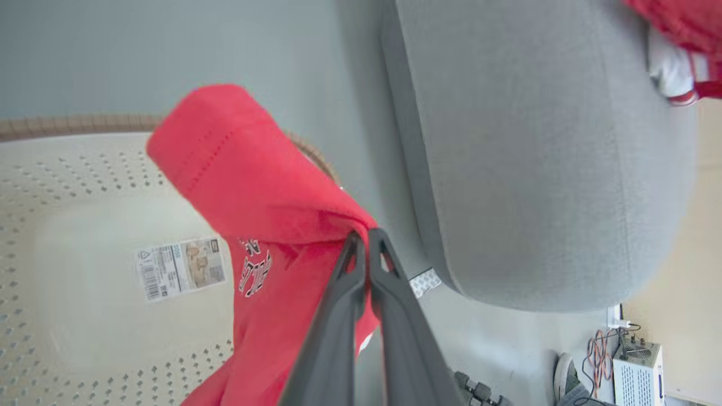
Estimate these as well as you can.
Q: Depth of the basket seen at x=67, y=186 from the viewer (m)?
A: 0.225 meters
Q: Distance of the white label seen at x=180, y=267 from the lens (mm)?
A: 307 millimeters
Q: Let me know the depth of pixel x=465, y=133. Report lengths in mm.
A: 345 millimeters
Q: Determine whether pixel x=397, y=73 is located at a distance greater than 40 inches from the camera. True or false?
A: false
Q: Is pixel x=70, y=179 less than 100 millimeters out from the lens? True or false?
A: false
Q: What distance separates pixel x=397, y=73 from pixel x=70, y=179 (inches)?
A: 15.7 inches
